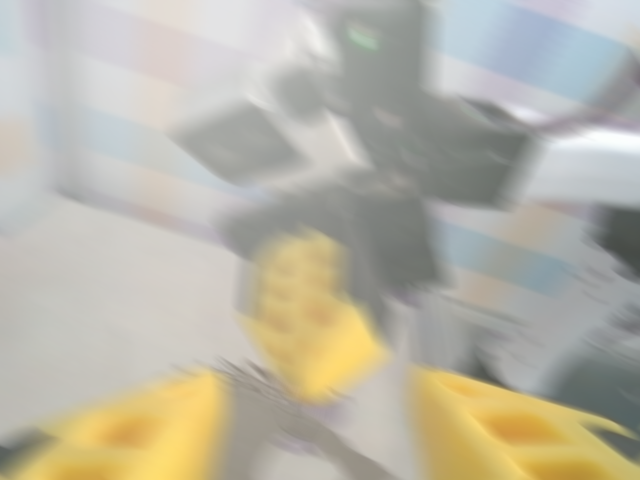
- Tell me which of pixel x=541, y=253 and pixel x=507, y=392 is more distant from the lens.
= pixel x=541, y=253
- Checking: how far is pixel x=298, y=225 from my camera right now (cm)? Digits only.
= 17.6
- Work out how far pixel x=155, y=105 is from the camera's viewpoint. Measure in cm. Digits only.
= 69.0
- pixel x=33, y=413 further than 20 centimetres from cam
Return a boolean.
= true
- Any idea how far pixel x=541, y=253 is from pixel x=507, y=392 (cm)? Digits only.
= 79.2
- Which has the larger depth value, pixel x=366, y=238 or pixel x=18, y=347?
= pixel x=18, y=347
